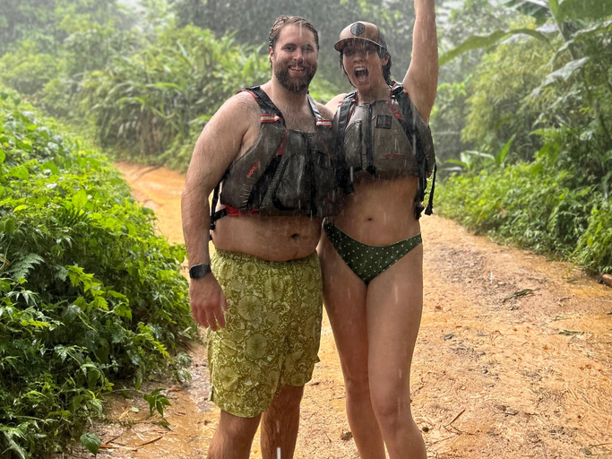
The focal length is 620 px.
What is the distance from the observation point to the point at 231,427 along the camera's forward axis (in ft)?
8.63

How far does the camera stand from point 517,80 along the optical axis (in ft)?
37.0

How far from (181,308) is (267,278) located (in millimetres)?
2270

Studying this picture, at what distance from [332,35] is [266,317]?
19.5 meters

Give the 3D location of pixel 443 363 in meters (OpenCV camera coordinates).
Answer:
(1.04, 1.01, 4.65)

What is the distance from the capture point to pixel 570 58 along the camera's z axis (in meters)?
9.43

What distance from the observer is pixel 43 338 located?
131 inches

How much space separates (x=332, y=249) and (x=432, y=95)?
0.83 m

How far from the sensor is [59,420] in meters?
3.08

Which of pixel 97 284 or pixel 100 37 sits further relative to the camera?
pixel 100 37

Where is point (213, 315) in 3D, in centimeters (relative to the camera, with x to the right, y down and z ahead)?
(-38, 35, 254)

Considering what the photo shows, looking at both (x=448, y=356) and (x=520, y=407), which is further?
(x=448, y=356)

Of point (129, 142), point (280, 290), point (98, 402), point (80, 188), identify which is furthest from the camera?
point (129, 142)

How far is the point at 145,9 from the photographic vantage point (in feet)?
104

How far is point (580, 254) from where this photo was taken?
6.30 metres

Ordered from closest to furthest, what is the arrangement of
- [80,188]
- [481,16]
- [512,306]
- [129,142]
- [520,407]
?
[520,407]
[80,188]
[512,306]
[129,142]
[481,16]

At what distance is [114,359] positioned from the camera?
373 cm

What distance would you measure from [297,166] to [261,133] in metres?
0.20

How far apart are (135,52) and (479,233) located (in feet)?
46.9

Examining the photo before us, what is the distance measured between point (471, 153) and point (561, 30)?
3.73 m

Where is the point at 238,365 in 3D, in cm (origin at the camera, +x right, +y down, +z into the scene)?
(-28, 57, 263)

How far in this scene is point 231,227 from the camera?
2661mm
